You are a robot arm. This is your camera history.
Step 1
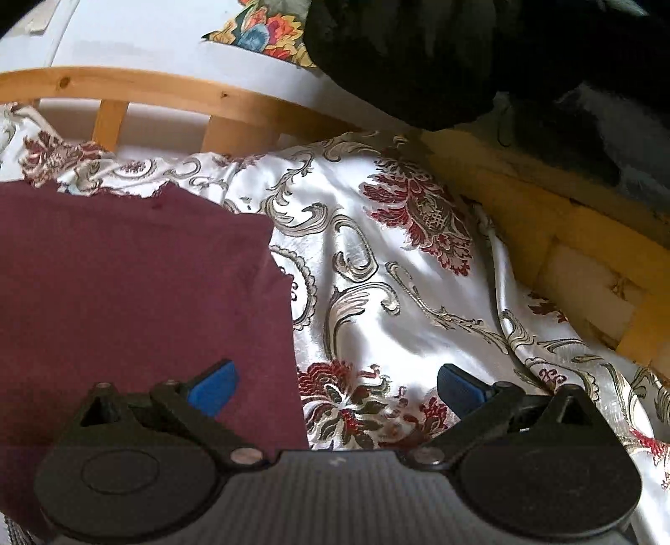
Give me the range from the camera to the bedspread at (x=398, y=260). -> 27.1 cm
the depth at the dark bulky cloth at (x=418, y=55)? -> 23.3 cm
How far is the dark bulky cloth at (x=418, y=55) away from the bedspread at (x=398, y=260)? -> 21.0 cm
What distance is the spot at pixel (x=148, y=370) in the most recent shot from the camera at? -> 12.4 cm
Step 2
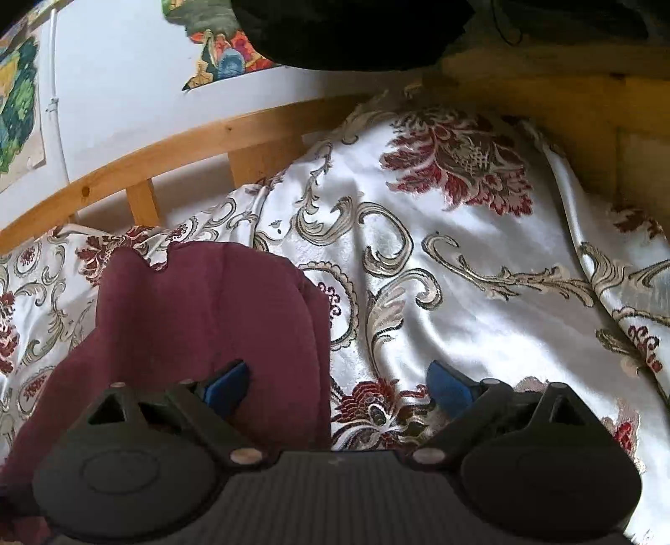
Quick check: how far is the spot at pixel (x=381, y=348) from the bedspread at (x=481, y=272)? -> 8.2 cm
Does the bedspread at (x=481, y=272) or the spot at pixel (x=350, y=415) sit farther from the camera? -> the bedspread at (x=481, y=272)
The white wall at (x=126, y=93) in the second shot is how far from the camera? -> 39.1 cm
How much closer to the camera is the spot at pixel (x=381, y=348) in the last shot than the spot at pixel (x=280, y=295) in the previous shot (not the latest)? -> 3.6 cm
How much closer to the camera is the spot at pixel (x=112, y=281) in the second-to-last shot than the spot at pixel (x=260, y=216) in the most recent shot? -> 16.9 cm
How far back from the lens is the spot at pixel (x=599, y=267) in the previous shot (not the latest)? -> 26.3 cm
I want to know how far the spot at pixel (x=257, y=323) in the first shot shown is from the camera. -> 18.5 cm
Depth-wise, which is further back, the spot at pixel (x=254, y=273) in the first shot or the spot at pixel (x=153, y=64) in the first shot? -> the spot at pixel (x=153, y=64) in the first shot
